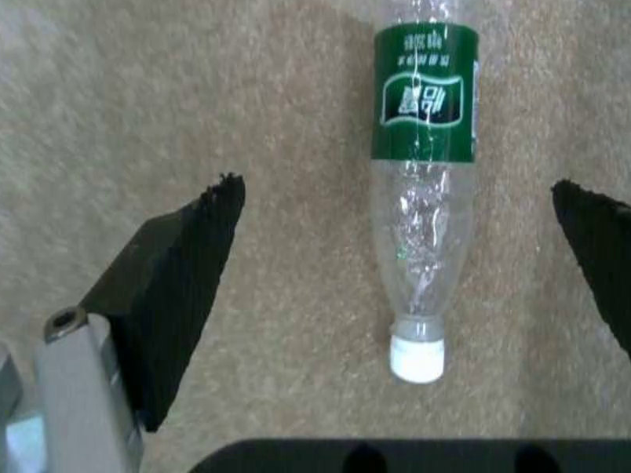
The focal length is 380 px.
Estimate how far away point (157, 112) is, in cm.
23.0
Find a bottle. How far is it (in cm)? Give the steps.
Location: (428, 38)
Edge pixels: (372, 163), (474, 166)
Span in the image = √((474 - 372)² + (166 - 163)²) = 102 px
Actual span ≈ 5.5 cm
Depth = focal length · actual span / span in the image = 380 · 5.5 / 102 = 20.5 cm
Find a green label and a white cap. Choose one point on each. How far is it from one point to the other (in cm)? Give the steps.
Green label: pixel (424, 62), depth ≈ 19.7 cm
White cap: pixel (417, 362), depth ≈ 21.8 cm
Gap in the image plane ≈ 12.3 cm
Depth gap = 21.8 - 19.7 = 2.1 cm
Straight-line distance = √(gap in the image plane² + depth gap²) = √(12.3² + 2.1²) = 12.5 cm
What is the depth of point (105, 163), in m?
0.22
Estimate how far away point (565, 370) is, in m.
0.27
